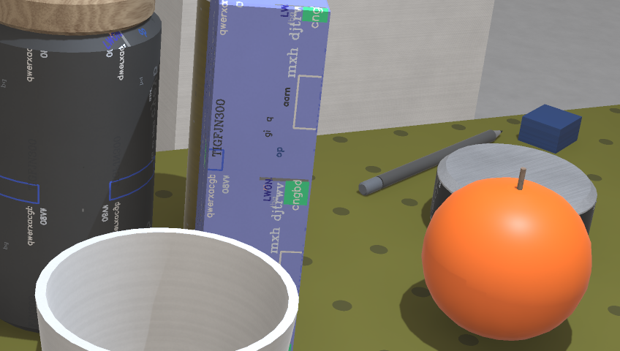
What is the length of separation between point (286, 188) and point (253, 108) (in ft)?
0.11

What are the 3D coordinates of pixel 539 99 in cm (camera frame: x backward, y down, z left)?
(-306.0, -19.4, -59.1)

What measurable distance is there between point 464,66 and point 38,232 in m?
1.54

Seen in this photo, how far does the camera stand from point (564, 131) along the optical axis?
2.453 ft

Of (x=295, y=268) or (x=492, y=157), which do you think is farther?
(x=492, y=157)

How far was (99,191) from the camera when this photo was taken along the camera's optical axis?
1.592 ft

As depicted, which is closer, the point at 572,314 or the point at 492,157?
the point at 572,314

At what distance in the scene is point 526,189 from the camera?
1.740 ft

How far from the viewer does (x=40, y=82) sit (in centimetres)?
45.9

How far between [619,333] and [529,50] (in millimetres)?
2915

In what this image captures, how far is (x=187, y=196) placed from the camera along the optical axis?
1.938 ft

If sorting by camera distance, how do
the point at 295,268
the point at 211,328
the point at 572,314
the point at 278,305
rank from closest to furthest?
the point at 278,305 < the point at 211,328 < the point at 295,268 < the point at 572,314

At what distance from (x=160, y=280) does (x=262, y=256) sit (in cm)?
3.7

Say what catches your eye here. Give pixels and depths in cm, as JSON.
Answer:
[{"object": "pen", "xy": [422, 163], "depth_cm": 70.0}]

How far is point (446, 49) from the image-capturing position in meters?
1.94

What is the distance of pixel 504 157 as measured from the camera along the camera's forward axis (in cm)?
64.8

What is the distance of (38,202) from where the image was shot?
481 mm

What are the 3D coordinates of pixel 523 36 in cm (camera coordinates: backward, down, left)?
(-352.1, -41.2, -63.0)
